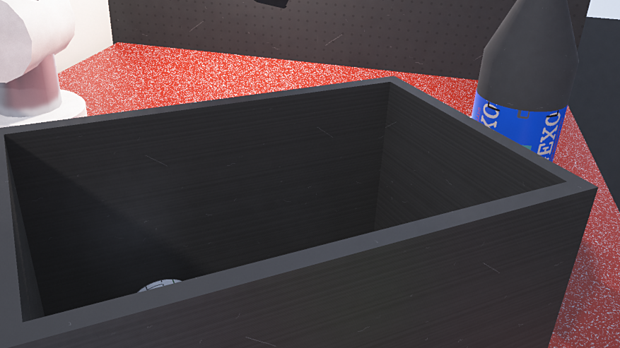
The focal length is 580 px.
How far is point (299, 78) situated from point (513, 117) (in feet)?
1.784

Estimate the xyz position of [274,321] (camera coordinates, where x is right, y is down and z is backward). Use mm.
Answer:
(-15, 64, -254)

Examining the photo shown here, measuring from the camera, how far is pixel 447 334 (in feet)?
1.047

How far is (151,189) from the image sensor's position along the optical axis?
0.411m

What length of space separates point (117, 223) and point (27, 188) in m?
0.064

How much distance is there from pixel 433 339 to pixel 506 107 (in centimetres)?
23.9

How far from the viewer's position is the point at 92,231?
0.404 metres

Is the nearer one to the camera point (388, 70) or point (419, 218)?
point (419, 218)

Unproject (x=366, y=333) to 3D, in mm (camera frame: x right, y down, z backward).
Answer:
(28, 78, -287)

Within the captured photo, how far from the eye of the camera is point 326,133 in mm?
458

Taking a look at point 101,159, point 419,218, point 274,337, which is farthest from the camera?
point 419,218

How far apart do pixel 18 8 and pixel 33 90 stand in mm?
103

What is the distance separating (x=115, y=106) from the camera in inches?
33.06

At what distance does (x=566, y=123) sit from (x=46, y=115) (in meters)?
0.710

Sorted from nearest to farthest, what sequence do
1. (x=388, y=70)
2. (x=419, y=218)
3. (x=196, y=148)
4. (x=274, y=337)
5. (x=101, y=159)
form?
(x=274, y=337) < (x=101, y=159) < (x=196, y=148) < (x=419, y=218) < (x=388, y=70)

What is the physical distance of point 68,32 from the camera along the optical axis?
72.9 centimetres

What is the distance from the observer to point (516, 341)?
0.356 meters

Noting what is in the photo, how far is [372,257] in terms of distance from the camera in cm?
26.4

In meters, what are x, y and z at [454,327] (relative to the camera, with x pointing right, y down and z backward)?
(0.079, 0.084, -0.319)

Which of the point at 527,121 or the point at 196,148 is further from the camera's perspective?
the point at 527,121

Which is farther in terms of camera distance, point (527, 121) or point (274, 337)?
point (527, 121)

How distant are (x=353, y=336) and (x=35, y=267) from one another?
0.238 metres

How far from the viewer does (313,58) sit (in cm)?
105.5
